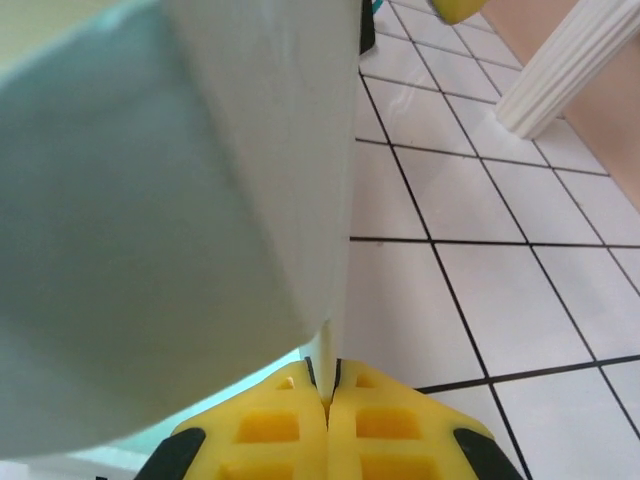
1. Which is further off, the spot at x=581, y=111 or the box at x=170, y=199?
the spot at x=581, y=111
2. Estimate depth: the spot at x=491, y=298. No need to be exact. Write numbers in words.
two hundred seventy-one millimetres
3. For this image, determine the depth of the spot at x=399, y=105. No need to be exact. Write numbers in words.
three hundred seventy-nine millimetres
